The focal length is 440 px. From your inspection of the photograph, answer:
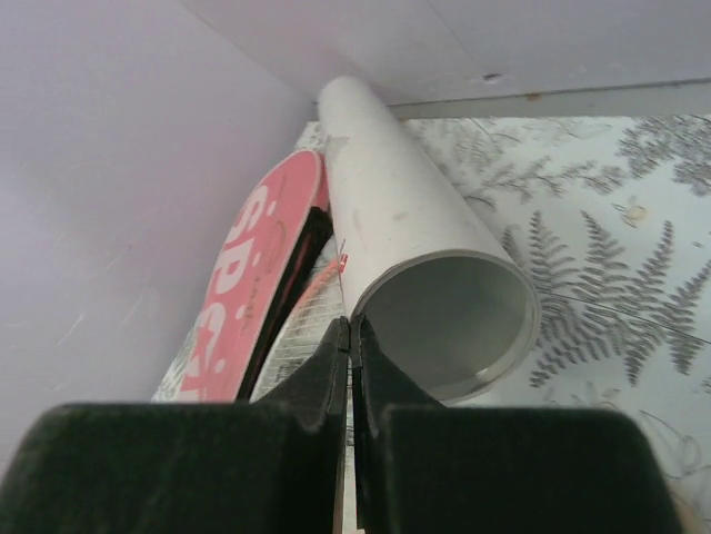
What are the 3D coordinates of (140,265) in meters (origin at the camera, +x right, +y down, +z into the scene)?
(-0.321, -0.010, 0.647)

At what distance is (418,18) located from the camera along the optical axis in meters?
0.336

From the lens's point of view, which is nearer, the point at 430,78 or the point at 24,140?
the point at 430,78

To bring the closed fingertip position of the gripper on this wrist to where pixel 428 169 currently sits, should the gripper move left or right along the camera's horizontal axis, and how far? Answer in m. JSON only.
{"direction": "right", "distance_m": 0.035}

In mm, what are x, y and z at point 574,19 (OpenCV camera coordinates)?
(127, -146, 251)

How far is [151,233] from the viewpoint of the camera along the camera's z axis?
0.642 m

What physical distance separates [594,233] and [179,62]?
1.940ft

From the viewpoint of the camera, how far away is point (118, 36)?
562 millimetres

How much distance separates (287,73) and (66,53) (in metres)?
0.278

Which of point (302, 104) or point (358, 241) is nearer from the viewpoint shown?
point (358, 241)

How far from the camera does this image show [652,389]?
0.584ft

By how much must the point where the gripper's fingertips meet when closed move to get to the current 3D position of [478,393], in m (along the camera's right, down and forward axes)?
(0.047, 0.026, 0.012)

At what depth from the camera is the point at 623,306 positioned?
7.90 inches

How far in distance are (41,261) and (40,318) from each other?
82 mm

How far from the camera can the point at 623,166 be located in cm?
23.1

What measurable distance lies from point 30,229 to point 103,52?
25.1 centimetres

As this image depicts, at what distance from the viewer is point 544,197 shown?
26.3 cm

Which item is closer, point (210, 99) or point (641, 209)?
point (641, 209)

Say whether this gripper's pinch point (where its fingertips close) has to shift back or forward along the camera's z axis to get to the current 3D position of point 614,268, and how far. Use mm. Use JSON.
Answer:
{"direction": "forward", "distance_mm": 62}

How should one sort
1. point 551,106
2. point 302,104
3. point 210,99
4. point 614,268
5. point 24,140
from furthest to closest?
point 302,104, point 210,99, point 24,140, point 551,106, point 614,268

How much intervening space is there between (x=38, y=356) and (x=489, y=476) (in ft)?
2.476

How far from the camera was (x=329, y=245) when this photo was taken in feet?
1.455

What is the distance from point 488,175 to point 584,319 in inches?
5.30

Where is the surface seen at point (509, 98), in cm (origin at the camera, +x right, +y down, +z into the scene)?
(12.5, -14.1, 35.3)

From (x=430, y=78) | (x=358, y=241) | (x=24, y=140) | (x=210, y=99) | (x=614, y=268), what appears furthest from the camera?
(x=210, y=99)

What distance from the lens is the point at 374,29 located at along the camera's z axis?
0.386 meters

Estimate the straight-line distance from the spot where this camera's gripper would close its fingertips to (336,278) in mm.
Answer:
255
